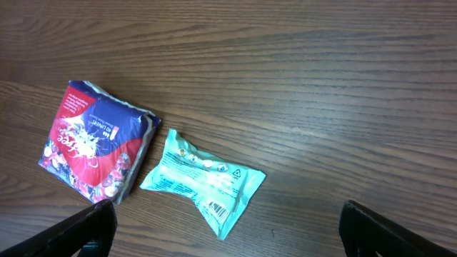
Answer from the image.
Q1. What's the approach-axis offset to the green packet at 193,174 from the fingertips (inches)?
A1. about 5.7 inches

Q2. Before grasping the green packet at 193,174, does the gripper need to go left? (yes/no)
A2. yes

